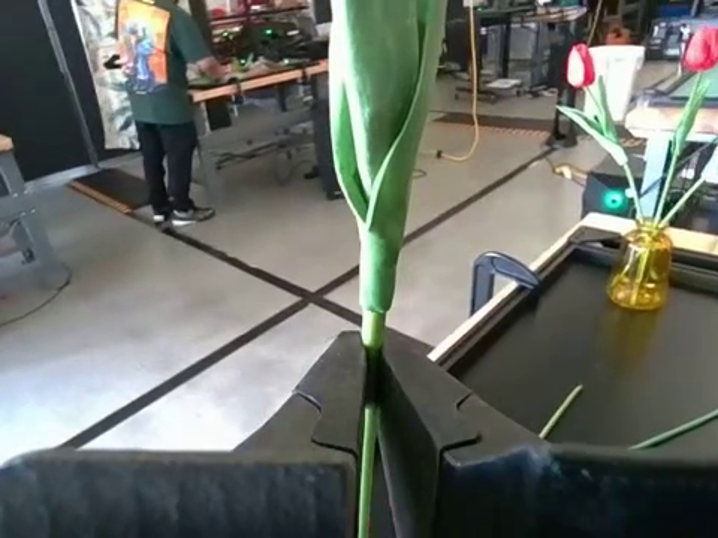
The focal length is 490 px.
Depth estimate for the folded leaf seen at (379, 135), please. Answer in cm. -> about 9 cm
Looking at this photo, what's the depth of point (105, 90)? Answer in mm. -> about 4596 mm
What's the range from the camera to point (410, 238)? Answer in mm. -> about 2871 mm
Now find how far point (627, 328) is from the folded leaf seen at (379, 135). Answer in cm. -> about 62 cm
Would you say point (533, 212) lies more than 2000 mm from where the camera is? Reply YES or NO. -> YES
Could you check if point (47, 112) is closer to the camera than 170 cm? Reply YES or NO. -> NO
